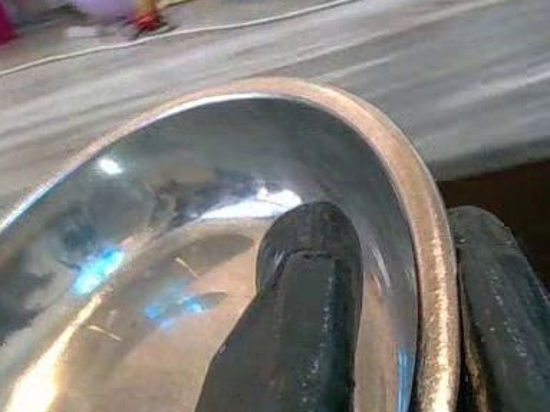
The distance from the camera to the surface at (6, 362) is 17.3 cm.
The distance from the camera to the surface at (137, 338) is 16.8 cm.
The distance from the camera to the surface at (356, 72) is 41.4 cm.
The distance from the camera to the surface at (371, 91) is 37.8 cm.
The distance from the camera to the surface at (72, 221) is 17.6 cm.
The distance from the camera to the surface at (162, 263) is 17.4 cm.
